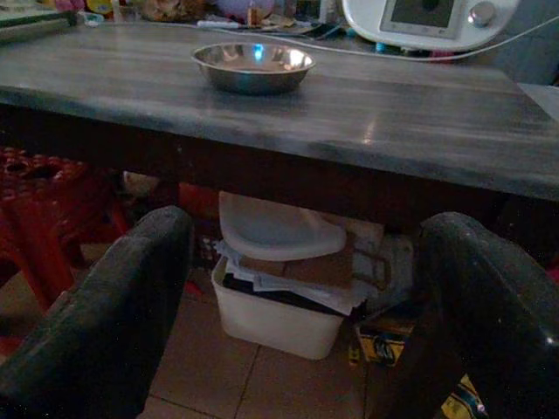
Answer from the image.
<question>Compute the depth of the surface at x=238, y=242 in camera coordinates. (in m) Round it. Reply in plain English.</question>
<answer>The surface at x=238, y=242 lies at roughly 0.78 m from the camera.</answer>
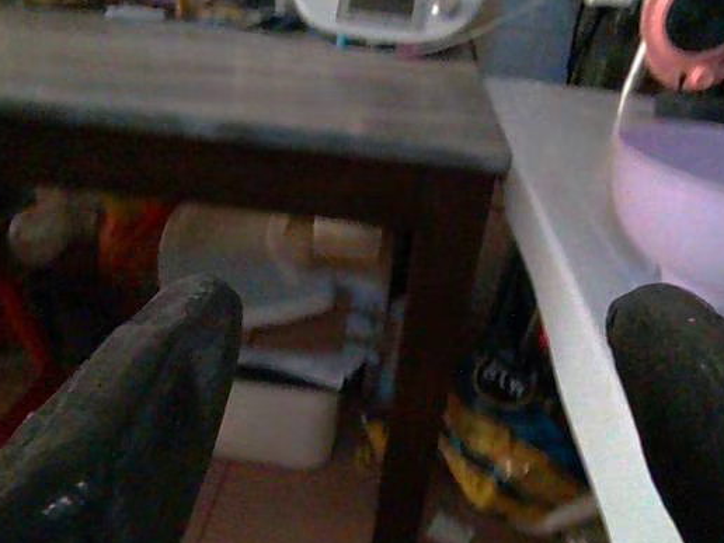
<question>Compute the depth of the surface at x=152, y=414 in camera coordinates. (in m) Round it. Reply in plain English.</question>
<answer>The surface at x=152, y=414 lies at roughly 0.07 m from the camera.</answer>
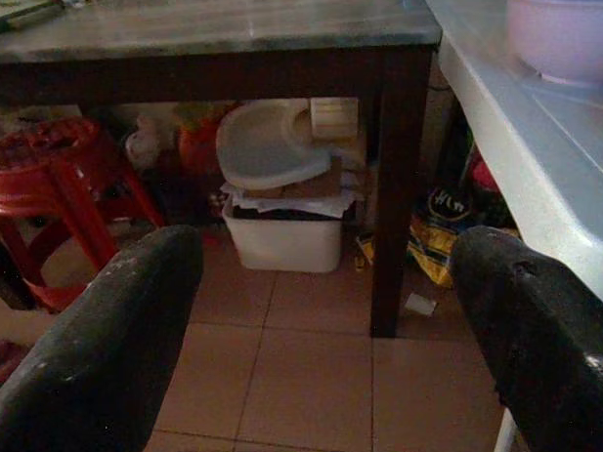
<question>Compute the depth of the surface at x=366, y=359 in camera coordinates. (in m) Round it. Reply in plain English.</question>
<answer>The surface at x=366, y=359 lies at roughly 0.91 m from the camera.</answer>
